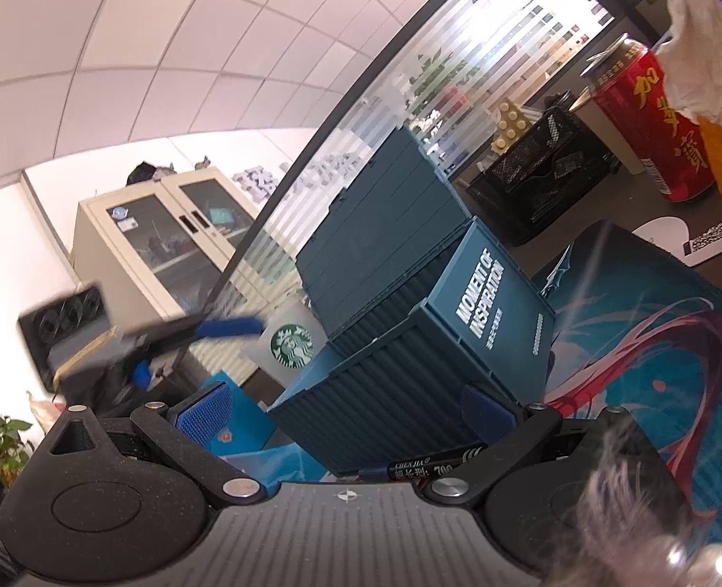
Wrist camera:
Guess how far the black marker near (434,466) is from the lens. approx. 191mm
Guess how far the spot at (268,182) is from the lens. approx. 2872mm
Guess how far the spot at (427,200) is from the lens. approx. 256mm
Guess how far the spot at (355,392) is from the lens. approx. 212mm
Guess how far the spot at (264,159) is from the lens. approx. 3049mm
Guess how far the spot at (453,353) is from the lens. approx. 157mm
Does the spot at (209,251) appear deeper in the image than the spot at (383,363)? yes
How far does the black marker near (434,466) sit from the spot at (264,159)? approx. 3296mm
